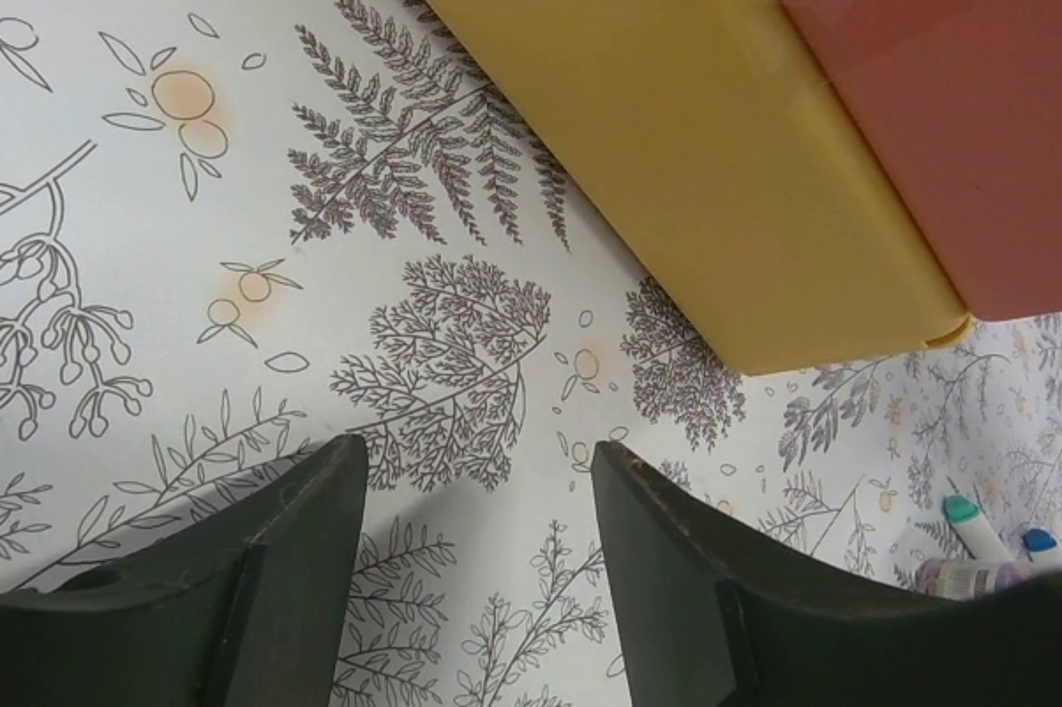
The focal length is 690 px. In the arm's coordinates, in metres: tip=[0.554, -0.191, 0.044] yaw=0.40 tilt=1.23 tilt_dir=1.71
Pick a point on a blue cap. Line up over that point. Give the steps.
Blue cap: pixel (1036, 540)
Going straight down, the gripper lands at: (429, 463)
Error right in the picture ≈ 0.364 m
Error up in the picture ≈ -0.013 m
Picture right, in the arm's axes = (cos(yaw), sin(yaw)) = (cos(0.40), sin(0.40)) = (0.921, 0.389)
Picture up, in the arm's axes = (-sin(yaw), cos(yaw)) = (-0.389, 0.921)
Move = error right × picture right + error up × picture up = 0.364 × (0.921, 0.389) + (-0.013) × (-0.389, 0.921) = (0.340, 0.130) m
Goal = tip + move = (0.554, -0.191) + (0.340, 0.130) = (0.894, -0.061) m
Distance to move = √(0.340² + 0.130²) = 0.364 m
Already lined up (within 0.02 m)? 0.364 ≥ 0.02, so no
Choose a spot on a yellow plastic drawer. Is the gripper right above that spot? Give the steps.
Yellow plastic drawer: pixel (651, 59)
Going straight down, the gripper lands at: (429, 463)
Error right in the picture ≈ 0.028 m
Error up in the picture ≈ 0.092 m
Picture right, in the arm's axes = (cos(yaw), sin(yaw)) = (cos(0.40), sin(0.40)) = (0.921, 0.389)
Picture up, in the arm's axes = (-sin(yaw), cos(yaw)) = (-0.389, 0.921)
Move = error right × picture right + error up × picture up = 0.028 × (0.921, 0.389) + 0.092 × (-0.389, 0.921) = (-0.010, 0.096) m
Goal = tip + move = (0.554, -0.191) + (-0.010, 0.096) = (0.544, -0.095) m
Distance to move = √((-0.010)² + 0.096²) = 0.097 m
Lined up (within 0.02 m)? 0.097 ≥ 0.02, so no
